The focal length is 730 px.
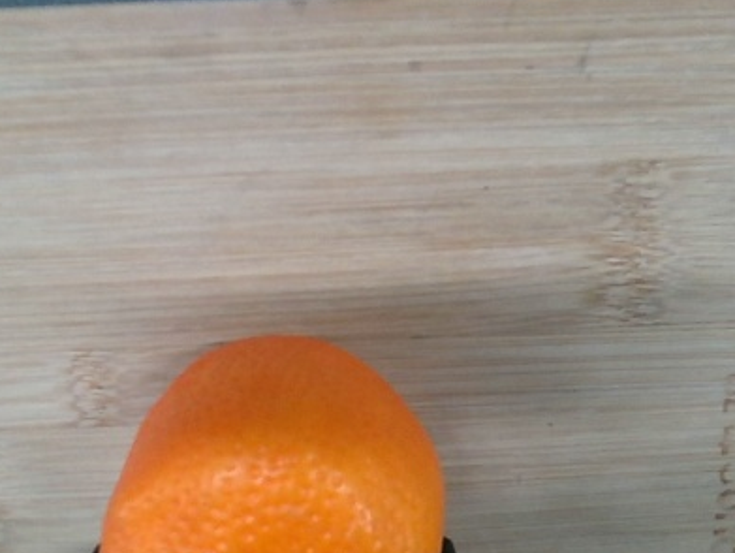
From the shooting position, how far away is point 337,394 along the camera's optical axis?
0.129 metres

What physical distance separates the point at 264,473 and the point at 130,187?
0.076 metres

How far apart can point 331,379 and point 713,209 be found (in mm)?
96

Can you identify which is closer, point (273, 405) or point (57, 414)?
point (273, 405)

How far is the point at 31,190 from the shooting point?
155 mm

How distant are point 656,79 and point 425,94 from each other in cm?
4.9

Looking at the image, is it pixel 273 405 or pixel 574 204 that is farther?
pixel 574 204

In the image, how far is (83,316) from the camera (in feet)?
0.528

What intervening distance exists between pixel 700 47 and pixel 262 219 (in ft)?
0.328

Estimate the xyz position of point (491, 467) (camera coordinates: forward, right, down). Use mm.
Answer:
(175, 30, 46)

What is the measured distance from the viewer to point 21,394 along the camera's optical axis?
0.163 meters

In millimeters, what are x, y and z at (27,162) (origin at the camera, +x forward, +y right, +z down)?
(154, -73, -24)

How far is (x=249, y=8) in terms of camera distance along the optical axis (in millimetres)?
153

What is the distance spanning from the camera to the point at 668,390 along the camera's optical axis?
0.175 meters

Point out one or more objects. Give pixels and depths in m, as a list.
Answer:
- board (282, 155): 0.158 m

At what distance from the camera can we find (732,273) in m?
0.171

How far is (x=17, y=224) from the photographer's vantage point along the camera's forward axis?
6.15 inches
